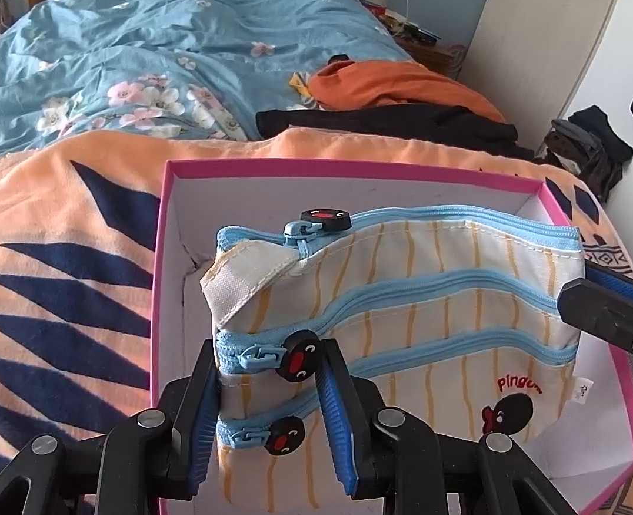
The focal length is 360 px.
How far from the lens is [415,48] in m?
1.580

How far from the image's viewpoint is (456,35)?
188.7 centimetres

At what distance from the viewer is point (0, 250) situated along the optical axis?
0.776 feet

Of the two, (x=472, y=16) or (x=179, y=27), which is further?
(x=472, y=16)

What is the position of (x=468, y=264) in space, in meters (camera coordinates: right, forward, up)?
(0.062, 0.139, -0.003)

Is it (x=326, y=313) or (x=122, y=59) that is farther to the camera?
(x=122, y=59)

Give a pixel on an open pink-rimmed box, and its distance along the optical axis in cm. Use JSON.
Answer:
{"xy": [160, 290], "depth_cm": 15.4}

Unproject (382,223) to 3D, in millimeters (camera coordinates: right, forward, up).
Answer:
(24, 129, 12)

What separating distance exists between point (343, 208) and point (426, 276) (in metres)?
0.122

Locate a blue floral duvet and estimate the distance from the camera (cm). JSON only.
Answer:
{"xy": [151, 38], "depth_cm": 70.9}

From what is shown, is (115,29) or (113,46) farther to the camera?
(115,29)

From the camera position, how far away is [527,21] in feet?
4.690

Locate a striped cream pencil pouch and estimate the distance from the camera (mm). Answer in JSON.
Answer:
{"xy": [417, 314], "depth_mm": 140}

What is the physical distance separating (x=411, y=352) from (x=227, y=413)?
0.078 metres

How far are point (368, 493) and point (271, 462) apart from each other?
0.060 m

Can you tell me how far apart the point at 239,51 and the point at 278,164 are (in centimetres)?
74.4

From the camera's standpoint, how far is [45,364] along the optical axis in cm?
19.6

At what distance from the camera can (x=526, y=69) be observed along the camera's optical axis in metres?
1.558

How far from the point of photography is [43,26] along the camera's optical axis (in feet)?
2.595

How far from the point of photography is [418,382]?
0.142 m

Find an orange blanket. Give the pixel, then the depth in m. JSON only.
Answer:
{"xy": [33, 267], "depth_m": 0.236}
